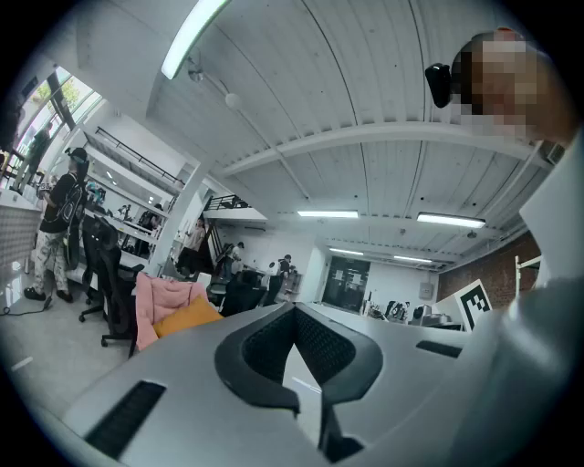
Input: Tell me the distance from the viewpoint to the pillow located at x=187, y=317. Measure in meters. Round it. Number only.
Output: 0.80
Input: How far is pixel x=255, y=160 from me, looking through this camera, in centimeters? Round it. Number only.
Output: 203
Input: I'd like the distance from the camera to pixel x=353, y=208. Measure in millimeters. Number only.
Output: 2840
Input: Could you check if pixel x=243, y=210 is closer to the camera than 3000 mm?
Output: No.
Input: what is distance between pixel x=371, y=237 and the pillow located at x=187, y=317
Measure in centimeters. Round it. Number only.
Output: 453
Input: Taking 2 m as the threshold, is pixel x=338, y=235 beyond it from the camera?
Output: Yes.
